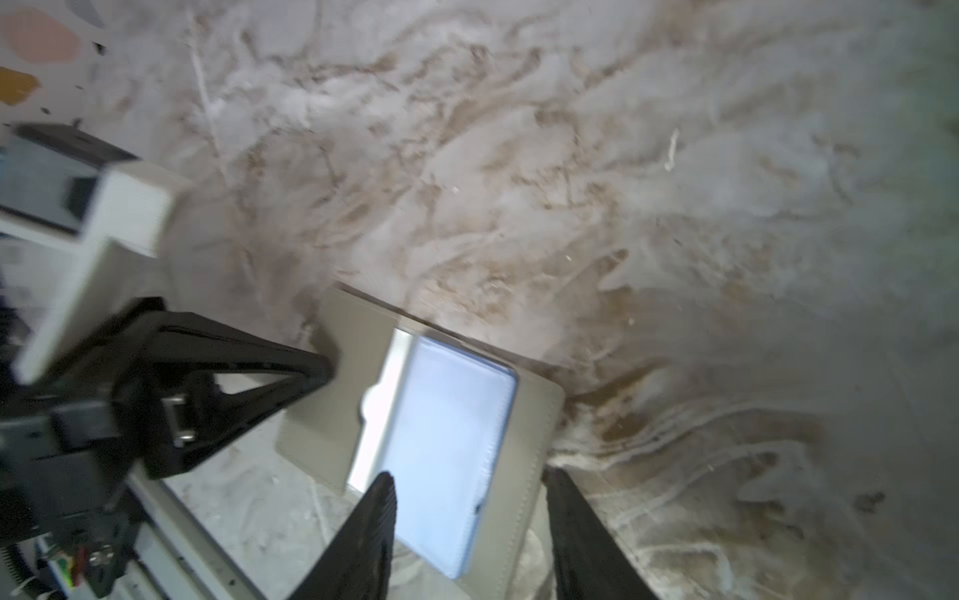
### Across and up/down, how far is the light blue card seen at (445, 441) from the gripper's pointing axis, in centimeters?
Left 1.2 cm, down 4.8 cm

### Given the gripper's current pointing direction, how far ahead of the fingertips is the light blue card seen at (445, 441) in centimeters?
5.9 cm

